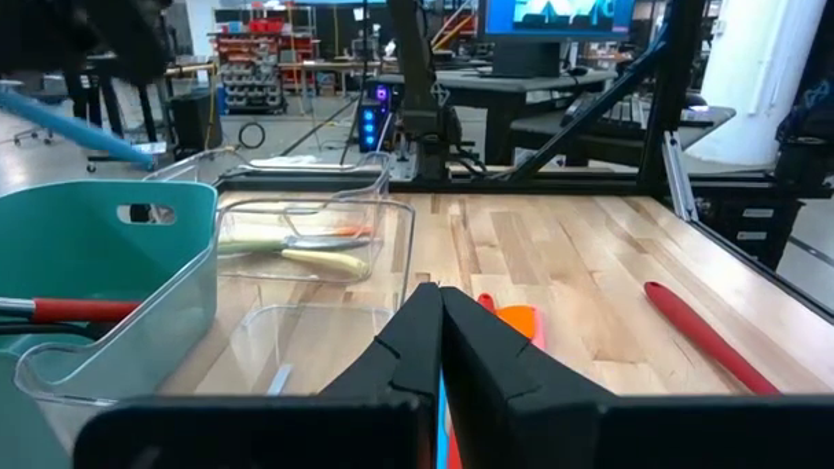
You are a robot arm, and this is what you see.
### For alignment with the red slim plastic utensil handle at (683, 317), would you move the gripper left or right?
Right.

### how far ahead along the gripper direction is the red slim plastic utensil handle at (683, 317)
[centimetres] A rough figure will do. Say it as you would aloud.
Twenty-five centimetres.

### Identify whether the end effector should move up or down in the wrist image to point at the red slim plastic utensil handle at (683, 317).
Down.

